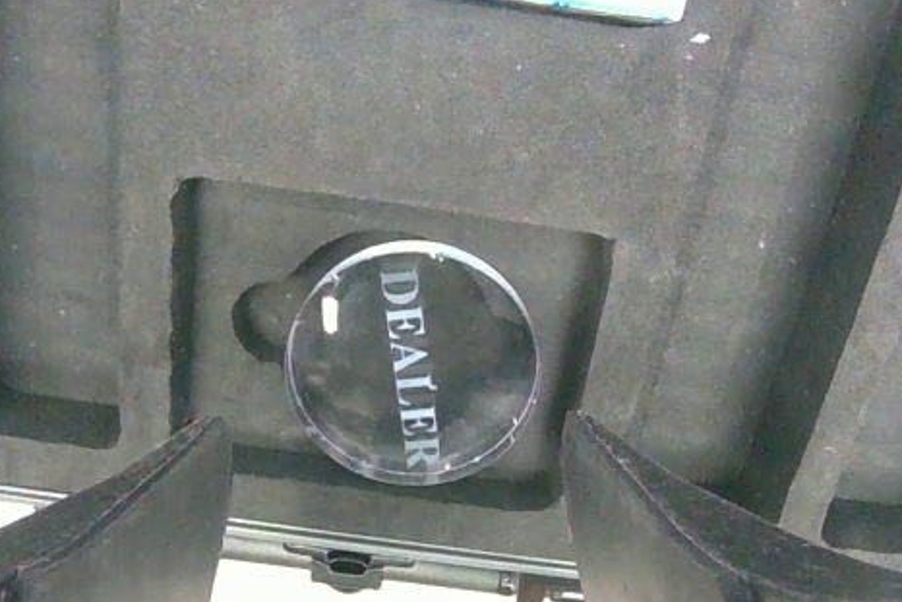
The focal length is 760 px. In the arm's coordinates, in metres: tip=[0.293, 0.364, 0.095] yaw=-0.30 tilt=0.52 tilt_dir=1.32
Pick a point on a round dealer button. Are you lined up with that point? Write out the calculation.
Round dealer button: pixel (409, 361)
Where the gripper would land: (405, 373)
Error right in the picture ≈ 0.001 m
Error up in the picture ≈ 0.003 m
Picture right, in the arm's axes = (cos(yaw), sin(yaw)) = (cos(-0.30), sin(-0.30)) = (0.955, -0.296)
Picture up, in the arm's axes = (-sin(yaw), cos(yaw)) = (0.296, 0.955)
Move = error right × picture right + error up × picture up = 0.001 × (0.955, -0.296) + 0.003 × (0.296, 0.955) = (0.002, 0.003) m
Goal = tip + move = (0.293, 0.364) + (0.002, 0.003) = (0.295, 0.367) m
Length of the move = √(0.002² + 0.003²) = 0.004 m
Lined up (within 0.02 m)? 0.004 < 0.02, so yes
